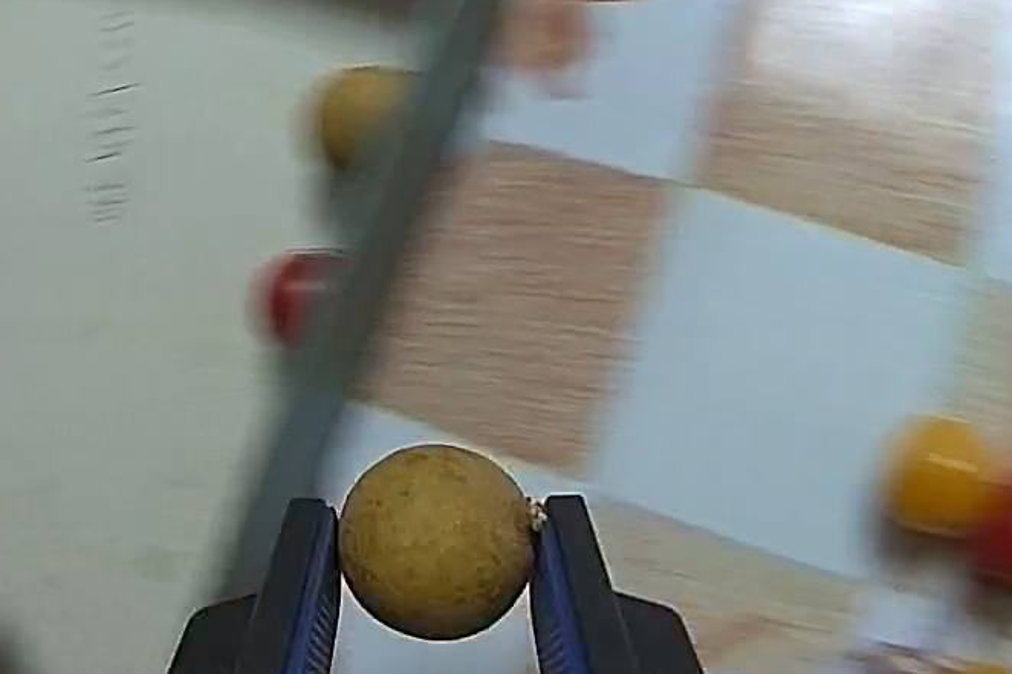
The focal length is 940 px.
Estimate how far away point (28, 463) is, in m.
0.23
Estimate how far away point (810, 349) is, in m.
0.18
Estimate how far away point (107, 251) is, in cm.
23.3
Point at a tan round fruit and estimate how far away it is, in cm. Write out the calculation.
Location: (439, 535)
Endpoints: (340, 542), (532, 542)
Size in pixels = 532 - 340 = 192 px
Physical size ≈ 2.3 cm
Distance from the camera = focal length · physical size / size in pixels = 940 · 2.3 / 192 = 11.3 cm
